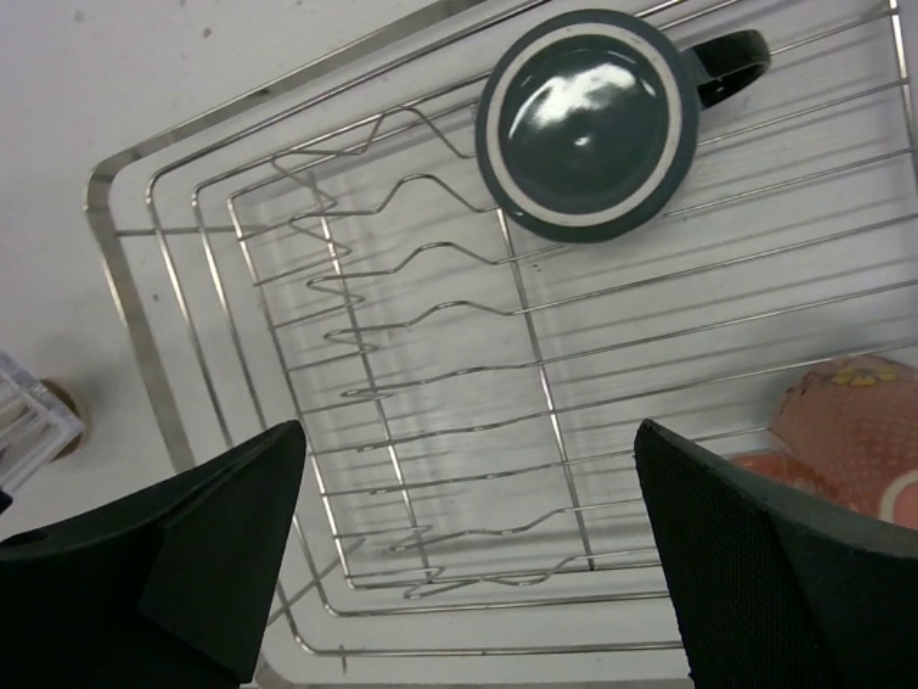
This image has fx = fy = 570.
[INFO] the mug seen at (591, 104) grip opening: 78 millimeters.
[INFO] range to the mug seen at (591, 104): 203 millimeters.
